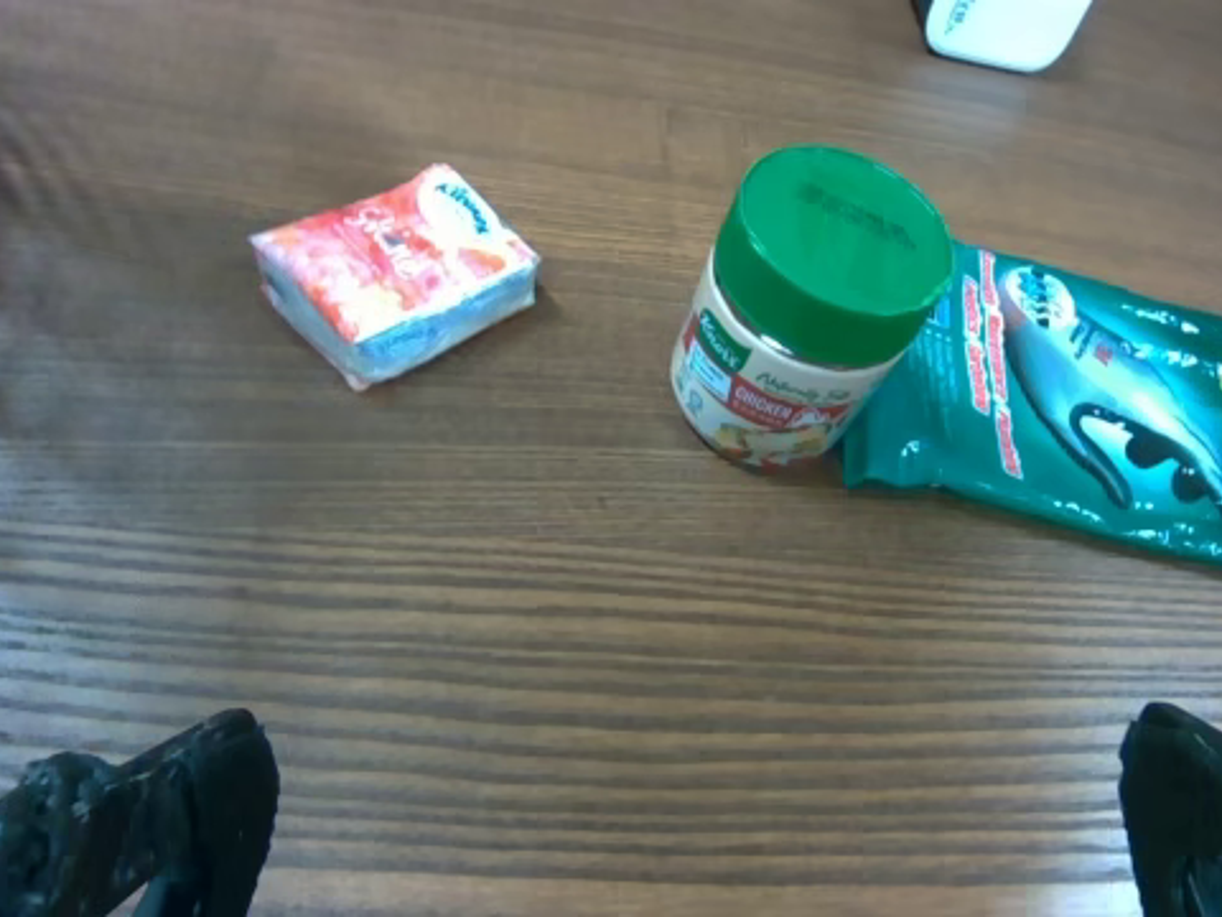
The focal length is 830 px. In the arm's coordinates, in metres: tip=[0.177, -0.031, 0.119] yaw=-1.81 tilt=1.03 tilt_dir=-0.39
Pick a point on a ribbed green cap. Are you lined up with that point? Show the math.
Ribbed green cap: at (833, 240)
Where the gripper would land if it went straight down: (563, 867)
Offset right in the picture ≈ 0.050 m
Offset up in the picture ≈ 0.151 m
Picture right, in the arm's axes = (cos(yaw), sin(yaw)) = (cos(-1.81), sin(-1.81)) = (-0.237, -0.972)
Picture up, in the arm's axes = (-sin(yaw), cos(yaw)) = (0.972, -0.237)
Move = offset right × picture right + offset up × picture up = 0.050 × (-0.237, -0.972) + 0.151 × (0.972, -0.237) = (0.135, -0.084) m
New position = tip + move = (0.177, -0.031) + (0.135, -0.084) = (0.312, -0.115) m
Length of the move = √(0.135² + (-0.084)²) = 0.159 m
Lined up (within 0.02 m)? 0.159 ≥ 0.02, so no
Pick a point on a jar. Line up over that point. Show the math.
Jar: at (821, 289)
Where the gripper would land if it went straight down: (563, 867)
Offset right in the picture ≈ 0.046 m
Offset up in the picture ≈ 0.133 m
Picture right, in the arm's axes = (cos(yaw), sin(yaw)) = (cos(-1.81), sin(-1.81)) = (-0.237, -0.972)
Picture up, in the arm's axes = (-sin(yaw), cos(yaw)) = (0.972, -0.237)
Move = offset right × picture right + offset up × picture up = 0.046 × (-0.237, -0.972) + 0.133 × (0.972, -0.237) = (0.118, -0.076) m
New position = tip + move = (0.177, -0.031) + (0.118, -0.076) = (0.295, -0.107) m
Length of the move = √(0.118² + (-0.076)²) = 0.140 m
Lined up before moving (within 0.02 m)? 0.140 ≥ 0.02, so no
